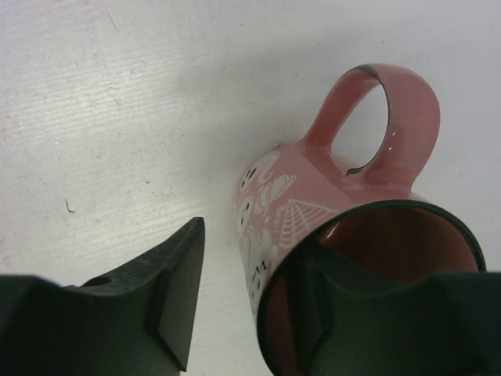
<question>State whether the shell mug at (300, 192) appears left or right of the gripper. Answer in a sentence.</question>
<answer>To center on the shell mug at (300, 192), the arm must translate right.</answer>
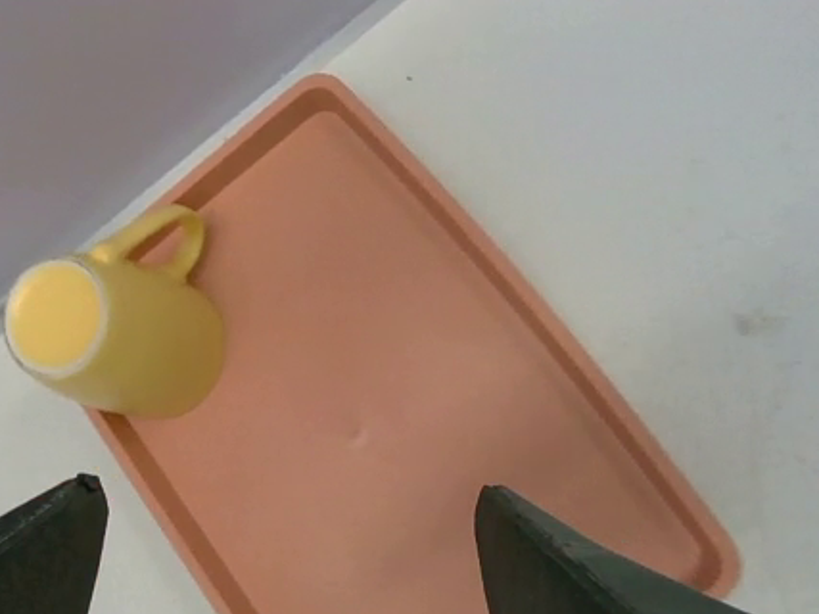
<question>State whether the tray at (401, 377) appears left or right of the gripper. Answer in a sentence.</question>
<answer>To center on the tray at (401, 377), the arm must translate right.</answer>
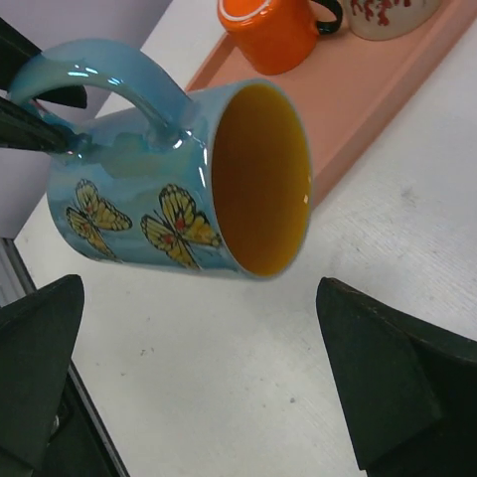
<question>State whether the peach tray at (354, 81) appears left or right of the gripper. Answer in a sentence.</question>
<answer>To center on the peach tray at (354, 81), the arm must translate right.</answer>
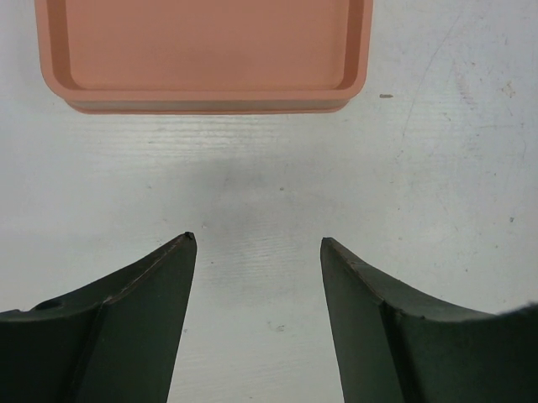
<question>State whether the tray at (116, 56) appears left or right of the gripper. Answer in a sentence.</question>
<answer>To center on the tray at (116, 56), the arm must translate left.</answer>
